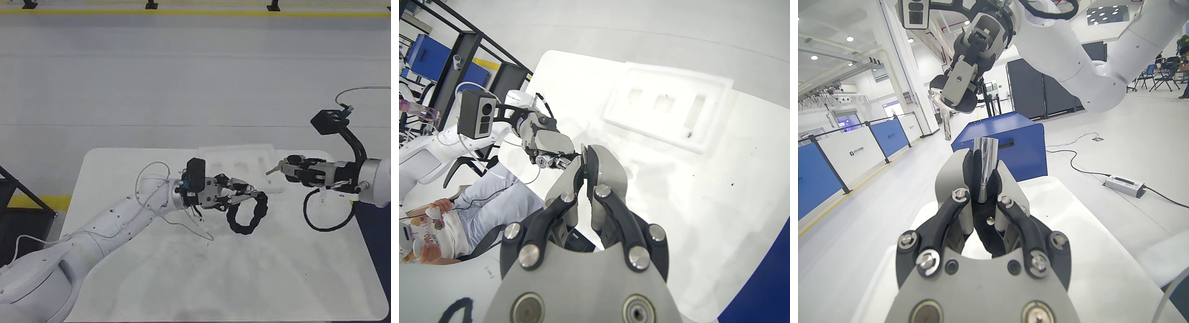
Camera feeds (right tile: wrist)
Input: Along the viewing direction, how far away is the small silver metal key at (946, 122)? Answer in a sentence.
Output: The z-distance from the camera to the small silver metal key at (946, 122) is 17.1 cm.
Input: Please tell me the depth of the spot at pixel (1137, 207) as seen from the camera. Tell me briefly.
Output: The spot at pixel (1137, 207) sits 100.2 cm from the camera.
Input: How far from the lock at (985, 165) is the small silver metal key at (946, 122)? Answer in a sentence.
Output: The direct distance between the small silver metal key at (946, 122) and the lock at (985, 165) works out to 8.8 cm.
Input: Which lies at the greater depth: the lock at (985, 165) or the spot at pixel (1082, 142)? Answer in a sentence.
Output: Given the lock at (985, 165) and the spot at pixel (1082, 142), the farther one from the lens is the spot at pixel (1082, 142).
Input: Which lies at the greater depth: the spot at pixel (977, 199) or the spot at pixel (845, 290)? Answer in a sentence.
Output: From the camera's viewpoint, the farther of the spot at pixel (977, 199) and the spot at pixel (845, 290) is the spot at pixel (845, 290).
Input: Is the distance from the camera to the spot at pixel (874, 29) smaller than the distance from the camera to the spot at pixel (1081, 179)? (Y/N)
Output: N
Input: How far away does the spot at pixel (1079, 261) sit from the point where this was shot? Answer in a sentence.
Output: The z-distance from the camera to the spot at pixel (1079, 261) is 30.0 cm.
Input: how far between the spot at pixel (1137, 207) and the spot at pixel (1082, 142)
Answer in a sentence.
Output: The real-world distance between the spot at pixel (1137, 207) and the spot at pixel (1082, 142) is approximately 140.5 cm.
